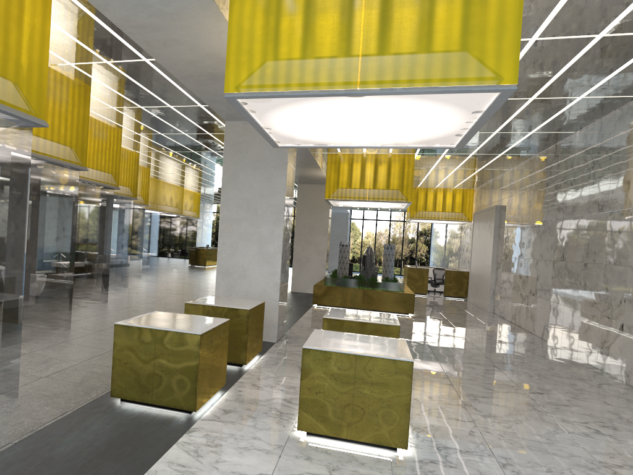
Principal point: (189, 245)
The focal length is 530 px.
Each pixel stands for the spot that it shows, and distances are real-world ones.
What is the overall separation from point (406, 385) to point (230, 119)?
8417 mm

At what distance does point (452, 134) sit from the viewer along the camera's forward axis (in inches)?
301

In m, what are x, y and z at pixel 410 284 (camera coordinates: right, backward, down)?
(12.17, -28.89, 2.15)

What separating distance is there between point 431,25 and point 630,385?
31.1 feet

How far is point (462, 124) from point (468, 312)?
17436 mm

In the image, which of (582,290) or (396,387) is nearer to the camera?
(396,387)

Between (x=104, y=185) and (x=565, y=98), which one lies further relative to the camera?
(x=104, y=185)

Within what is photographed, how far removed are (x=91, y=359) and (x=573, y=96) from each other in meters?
11.4

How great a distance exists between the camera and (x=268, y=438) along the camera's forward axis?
653cm

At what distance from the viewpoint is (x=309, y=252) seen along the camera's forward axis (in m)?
26.0

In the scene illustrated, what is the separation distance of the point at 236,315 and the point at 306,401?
11.4 ft

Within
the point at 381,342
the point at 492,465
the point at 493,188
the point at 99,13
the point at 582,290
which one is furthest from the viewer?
the point at 493,188

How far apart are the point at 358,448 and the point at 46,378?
4838mm

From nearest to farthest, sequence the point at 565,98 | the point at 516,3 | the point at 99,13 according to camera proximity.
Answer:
the point at 516,3 < the point at 99,13 < the point at 565,98

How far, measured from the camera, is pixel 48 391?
25.8 ft

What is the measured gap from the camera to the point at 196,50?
8.30 m

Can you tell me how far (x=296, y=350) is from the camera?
1192 cm

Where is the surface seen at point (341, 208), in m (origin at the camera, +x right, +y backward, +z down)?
(12.18, -41.89, -2.92)

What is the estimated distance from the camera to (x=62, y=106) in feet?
38.2

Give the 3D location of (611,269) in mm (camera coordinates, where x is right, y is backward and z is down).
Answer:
(9391, -11705, 542)

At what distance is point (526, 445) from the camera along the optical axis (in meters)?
6.88

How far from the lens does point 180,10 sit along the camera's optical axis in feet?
22.5

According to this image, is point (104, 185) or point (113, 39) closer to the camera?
point (113, 39)
